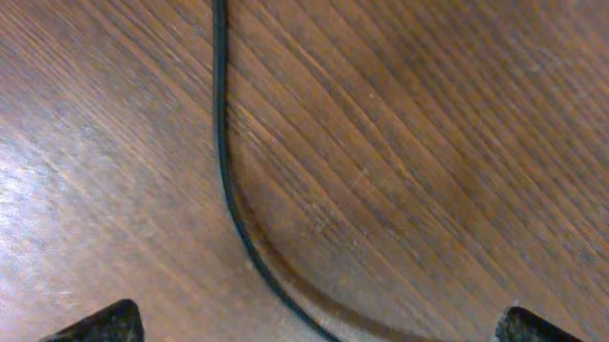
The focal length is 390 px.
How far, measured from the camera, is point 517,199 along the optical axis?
0.358 ft

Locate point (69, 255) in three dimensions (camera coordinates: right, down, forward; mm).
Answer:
(-77, 28, 131)

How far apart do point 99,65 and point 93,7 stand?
0.016 meters

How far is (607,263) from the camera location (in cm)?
10.9

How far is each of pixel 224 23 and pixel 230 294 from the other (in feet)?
0.271

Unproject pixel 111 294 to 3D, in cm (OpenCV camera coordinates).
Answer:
(-6.4, 4.2, 13.2)

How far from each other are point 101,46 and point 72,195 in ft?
0.156

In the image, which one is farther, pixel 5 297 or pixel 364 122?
pixel 5 297

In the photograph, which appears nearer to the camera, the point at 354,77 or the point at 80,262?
the point at 354,77

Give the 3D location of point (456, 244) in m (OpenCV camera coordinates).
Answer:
(0.046, 0.022, 0.114)

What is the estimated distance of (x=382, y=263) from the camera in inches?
4.64

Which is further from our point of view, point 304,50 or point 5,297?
point 5,297

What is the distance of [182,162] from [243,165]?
0.019 meters

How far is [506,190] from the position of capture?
0.358 ft

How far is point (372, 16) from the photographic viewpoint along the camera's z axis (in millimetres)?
106

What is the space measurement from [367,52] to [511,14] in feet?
0.128

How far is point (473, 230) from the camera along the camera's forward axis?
112mm

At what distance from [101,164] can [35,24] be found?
0.044 meters

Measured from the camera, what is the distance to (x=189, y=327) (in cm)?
13.1

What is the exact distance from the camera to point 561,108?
103 millimetres

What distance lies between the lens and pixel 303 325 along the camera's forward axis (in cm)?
12.5
